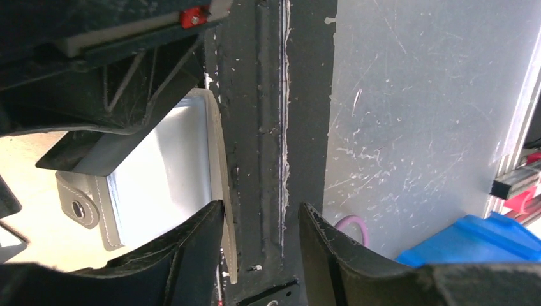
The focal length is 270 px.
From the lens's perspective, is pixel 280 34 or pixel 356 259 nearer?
pixel 356 259

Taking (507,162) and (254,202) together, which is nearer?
(254,202)

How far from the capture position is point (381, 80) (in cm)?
26.9

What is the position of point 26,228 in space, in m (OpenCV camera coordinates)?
(-0.150, 0.044, 0.163)

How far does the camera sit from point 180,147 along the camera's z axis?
198 mm

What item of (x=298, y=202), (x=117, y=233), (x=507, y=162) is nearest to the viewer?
(x=117, y=233)

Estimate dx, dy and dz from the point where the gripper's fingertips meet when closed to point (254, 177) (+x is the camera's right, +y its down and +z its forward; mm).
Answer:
(-9, -6, 84)

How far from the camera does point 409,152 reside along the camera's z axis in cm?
33.2

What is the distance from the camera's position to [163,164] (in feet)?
0.639

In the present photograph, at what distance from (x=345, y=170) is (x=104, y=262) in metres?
0.223

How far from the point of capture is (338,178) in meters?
0.281

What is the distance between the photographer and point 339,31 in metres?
0.225

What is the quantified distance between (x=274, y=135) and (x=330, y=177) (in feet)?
0.273

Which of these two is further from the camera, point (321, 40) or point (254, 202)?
point (254, 202)

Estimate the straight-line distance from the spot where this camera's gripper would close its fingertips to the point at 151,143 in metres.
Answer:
0.091

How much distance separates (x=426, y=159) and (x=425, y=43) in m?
0.148

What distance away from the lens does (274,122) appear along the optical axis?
0.737 feet

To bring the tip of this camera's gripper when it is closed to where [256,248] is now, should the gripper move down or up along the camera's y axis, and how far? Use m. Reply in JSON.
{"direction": "down", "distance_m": 0.064}

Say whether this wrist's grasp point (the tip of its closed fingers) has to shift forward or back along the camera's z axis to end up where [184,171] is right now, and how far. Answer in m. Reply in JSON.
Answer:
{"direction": "forward", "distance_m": 0.056}

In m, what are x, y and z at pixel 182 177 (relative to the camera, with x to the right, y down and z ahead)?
(-0.070, 0.017, 0.205)

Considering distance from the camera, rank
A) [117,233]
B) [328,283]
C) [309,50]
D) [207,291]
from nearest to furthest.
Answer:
1. [328,283]
2. [207,291]
3. [117,233]
4. [309,50]

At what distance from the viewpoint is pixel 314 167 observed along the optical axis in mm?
259

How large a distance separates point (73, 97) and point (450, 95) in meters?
0.382

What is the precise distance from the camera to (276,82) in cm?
21.3

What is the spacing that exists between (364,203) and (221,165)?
0.187m

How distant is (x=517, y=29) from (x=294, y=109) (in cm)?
37.1

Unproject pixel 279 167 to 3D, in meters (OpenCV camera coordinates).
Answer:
(0.004, 0.010, 0.240)
